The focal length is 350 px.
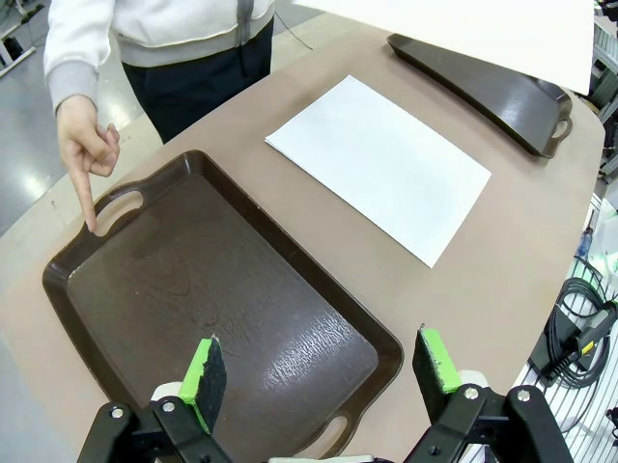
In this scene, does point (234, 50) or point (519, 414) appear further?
point (234, 50)

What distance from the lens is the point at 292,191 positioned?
46.3 centimetres

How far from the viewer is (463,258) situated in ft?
1.454

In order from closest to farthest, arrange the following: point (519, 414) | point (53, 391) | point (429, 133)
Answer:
point (519, 414)
point (53, 391)
point (429, 133)

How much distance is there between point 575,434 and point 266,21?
1.021 metres

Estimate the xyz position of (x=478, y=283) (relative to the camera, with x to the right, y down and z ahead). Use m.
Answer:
(0.231, 0.067, 0.430)

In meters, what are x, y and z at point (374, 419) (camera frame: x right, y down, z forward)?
(0.075, 0.210, 0.353)

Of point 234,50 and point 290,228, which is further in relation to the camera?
point 234,50

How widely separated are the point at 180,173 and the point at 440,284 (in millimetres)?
377

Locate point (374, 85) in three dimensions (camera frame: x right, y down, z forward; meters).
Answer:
(0.116, -0.260, 0.565)

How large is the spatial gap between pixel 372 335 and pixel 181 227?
0.270m

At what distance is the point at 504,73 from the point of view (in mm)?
630

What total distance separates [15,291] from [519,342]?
2.337 ft

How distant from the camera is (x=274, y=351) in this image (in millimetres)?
374

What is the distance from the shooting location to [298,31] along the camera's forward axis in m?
2.031

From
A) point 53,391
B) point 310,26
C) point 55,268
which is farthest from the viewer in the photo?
point 310,26

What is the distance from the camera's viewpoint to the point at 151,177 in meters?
0.433

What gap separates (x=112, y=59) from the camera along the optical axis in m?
1.846

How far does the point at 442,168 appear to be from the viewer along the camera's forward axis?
50.3 centimetres

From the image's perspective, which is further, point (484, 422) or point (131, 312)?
point (131, 312)

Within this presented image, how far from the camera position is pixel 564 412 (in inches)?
18.71

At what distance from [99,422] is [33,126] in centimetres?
231.1

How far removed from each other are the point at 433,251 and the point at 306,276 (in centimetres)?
17.4
